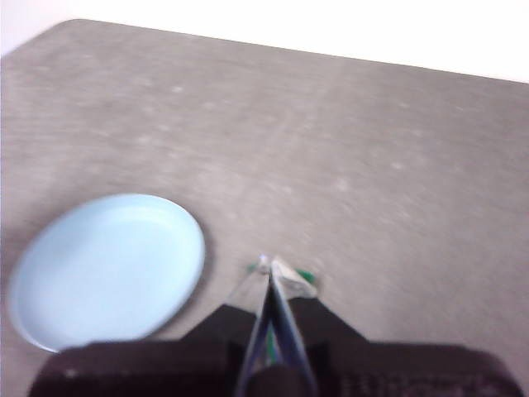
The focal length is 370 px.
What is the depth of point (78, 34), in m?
0.853
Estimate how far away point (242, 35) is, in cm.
79.1
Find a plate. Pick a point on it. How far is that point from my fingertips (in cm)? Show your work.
Where the fingertips would meet: pixel (270, 269), depth ≈ 13.4 cm
Plate: pixel (111, 270), depth ≈ 42.5 cm
Ahead = object depth - fingertip depth = 42.5 - 13.4 = 29.1 cm
Right of the fingertips ≈ -18.2 cm
Down from the fingertips ≈ 5.8 cm
Total distance = √(ahead² + right² + down²) = √(29.1² + (-18.2)² + 5.8²) = 34.8 cm
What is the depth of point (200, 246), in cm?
42.1
